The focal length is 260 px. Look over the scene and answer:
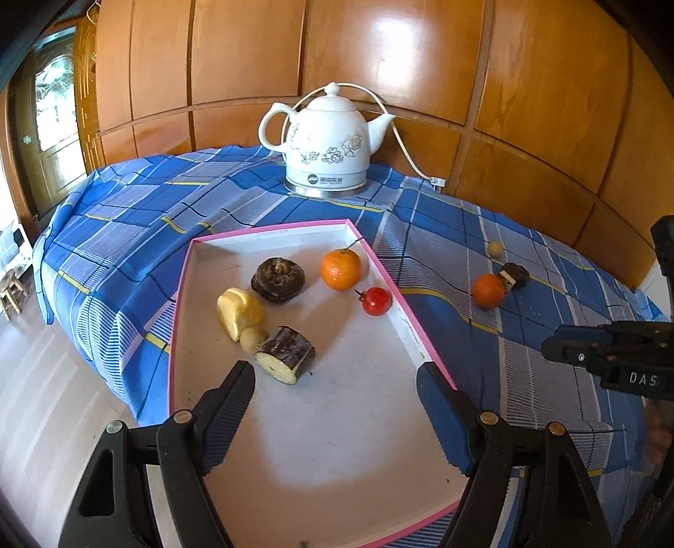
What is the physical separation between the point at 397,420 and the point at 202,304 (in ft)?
0.652

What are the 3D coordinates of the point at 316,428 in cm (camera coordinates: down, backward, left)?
(9.2, -16.1, 1.3)

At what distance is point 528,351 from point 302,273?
260 mm

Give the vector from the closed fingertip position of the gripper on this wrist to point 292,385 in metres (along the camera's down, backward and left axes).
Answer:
(0.033, -0.051, 0.031)

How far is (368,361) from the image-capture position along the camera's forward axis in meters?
0.202

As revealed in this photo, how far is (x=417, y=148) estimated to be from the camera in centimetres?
48.4

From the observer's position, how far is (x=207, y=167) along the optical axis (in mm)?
524

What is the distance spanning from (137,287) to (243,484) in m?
0.207

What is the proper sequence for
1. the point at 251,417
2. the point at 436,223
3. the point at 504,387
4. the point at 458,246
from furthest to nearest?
the point at 436,223, the point at 458,246, the point at 504,387, the point at 251,417

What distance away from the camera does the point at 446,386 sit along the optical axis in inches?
3.44

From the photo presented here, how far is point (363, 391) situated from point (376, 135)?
39.8cm

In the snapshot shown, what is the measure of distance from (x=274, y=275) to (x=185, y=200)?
0.266 m

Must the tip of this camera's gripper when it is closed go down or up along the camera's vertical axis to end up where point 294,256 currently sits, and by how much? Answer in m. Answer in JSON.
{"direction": "up", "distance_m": 0.077}

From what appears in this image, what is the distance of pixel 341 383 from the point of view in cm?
18.7

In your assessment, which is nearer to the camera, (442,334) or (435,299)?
(442,334)

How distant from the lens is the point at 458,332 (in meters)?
0.216

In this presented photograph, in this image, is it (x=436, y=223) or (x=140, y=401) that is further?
(x=436, y=223)

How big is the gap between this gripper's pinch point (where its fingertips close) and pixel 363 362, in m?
0.077

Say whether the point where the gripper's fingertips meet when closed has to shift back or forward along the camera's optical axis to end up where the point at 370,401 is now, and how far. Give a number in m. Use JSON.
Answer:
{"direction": "forward", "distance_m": 0.047}

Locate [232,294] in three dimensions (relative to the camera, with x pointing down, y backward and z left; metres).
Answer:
(0.000, -0.206, 0.086)

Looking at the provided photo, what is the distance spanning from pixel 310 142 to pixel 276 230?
0.594ft

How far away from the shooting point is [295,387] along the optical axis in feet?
0.594

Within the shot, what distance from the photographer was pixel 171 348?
0.524 ft

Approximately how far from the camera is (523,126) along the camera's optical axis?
34.7 cm

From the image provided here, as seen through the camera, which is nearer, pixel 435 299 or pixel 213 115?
pixel 435 299

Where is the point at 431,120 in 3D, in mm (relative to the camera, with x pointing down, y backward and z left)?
(-370, -435, -206)

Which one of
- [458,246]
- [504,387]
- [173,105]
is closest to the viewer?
[504,387]
